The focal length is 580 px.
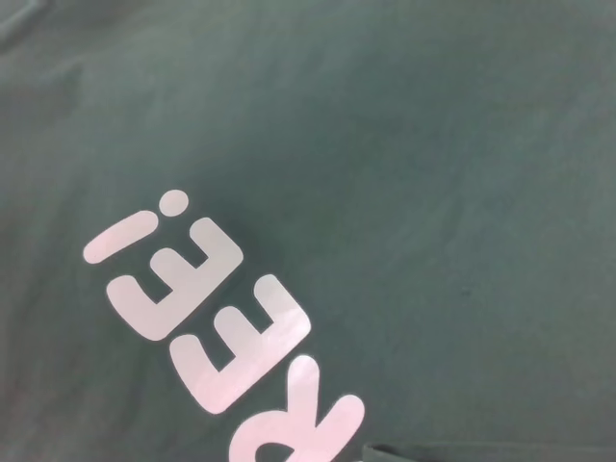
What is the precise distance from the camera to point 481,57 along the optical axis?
0.29m

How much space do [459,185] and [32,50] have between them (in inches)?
9.25

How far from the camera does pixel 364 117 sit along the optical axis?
0.916ft

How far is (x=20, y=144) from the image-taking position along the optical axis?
0.29 m

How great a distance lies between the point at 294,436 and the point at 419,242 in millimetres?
94

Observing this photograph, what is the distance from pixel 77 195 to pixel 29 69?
0.279 feet

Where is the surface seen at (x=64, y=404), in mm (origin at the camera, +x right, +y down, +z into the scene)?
(-98, 67, 230)

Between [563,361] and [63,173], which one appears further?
[63,173]

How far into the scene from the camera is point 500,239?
244 mm

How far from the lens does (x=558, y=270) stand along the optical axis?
0.23 metres

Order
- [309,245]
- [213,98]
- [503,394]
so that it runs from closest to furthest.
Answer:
[503,394], [309,245], [213,98]

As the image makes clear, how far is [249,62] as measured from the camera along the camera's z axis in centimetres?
30.3

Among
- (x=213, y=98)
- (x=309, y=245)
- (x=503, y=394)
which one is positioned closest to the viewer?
(x=503, y=394)

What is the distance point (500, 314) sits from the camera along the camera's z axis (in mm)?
229

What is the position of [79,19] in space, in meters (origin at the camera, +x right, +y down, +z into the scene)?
(-0.128, -0.117, 0.323)

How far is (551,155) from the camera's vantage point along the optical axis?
26.0 cm

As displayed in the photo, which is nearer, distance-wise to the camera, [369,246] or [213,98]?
[369,246]

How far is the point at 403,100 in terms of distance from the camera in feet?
0.92

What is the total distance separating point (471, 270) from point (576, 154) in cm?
7.4

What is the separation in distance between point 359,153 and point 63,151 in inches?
5.70

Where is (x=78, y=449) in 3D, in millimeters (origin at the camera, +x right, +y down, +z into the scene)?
(-89, 81, 221)

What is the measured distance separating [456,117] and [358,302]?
0.336ft

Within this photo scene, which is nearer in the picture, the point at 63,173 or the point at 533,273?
the point at 533,273
